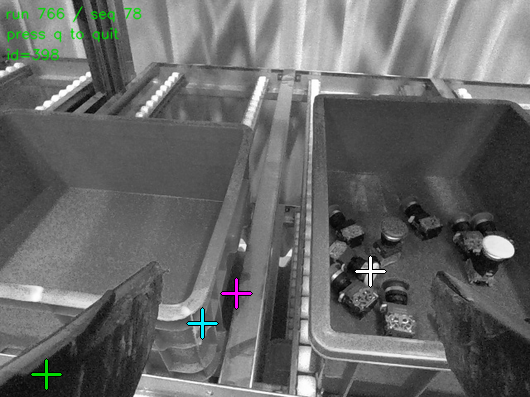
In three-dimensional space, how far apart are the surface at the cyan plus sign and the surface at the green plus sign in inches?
11.2
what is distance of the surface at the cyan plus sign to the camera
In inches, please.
13.0
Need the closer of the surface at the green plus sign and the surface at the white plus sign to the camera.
surface at the green plus sign
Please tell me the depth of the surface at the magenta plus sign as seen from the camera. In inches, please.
18.0
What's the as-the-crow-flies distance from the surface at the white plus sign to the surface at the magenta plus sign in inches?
7.8
